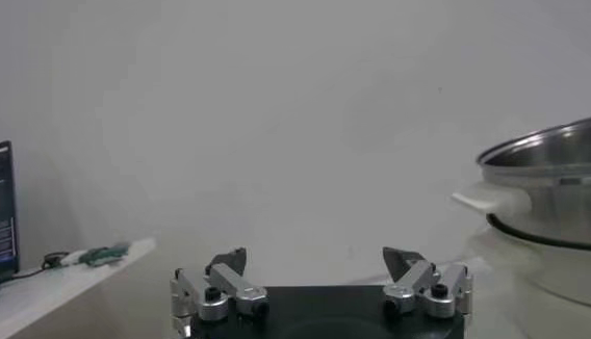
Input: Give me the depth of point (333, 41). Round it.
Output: Approximately 25 inches.
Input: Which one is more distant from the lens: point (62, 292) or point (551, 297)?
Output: Probably point (62, 292).
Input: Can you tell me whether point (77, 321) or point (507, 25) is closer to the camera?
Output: Point (507, 25) is closest.
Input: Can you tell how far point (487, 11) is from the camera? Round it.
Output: Roughly 24 inches.
